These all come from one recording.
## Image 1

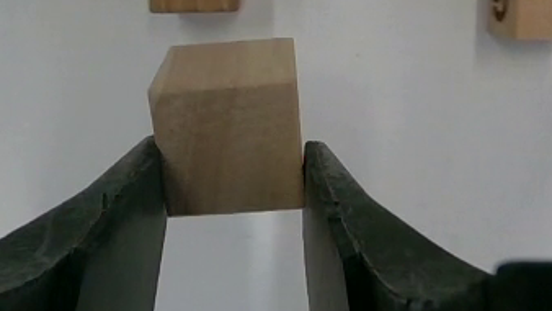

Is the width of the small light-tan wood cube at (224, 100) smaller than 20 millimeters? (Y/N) N
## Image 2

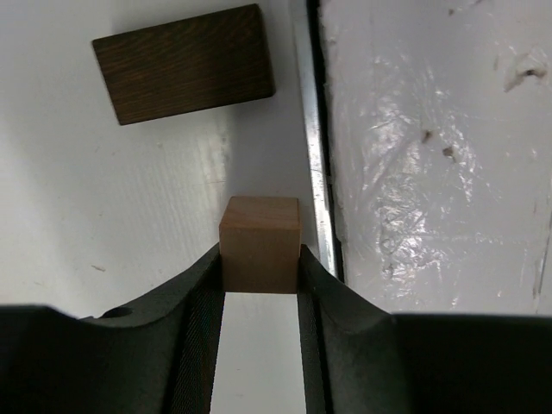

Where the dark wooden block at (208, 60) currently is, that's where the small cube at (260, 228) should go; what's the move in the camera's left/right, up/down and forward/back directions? 18 millimeters left, 58 millimeters up, 7 millimeters back
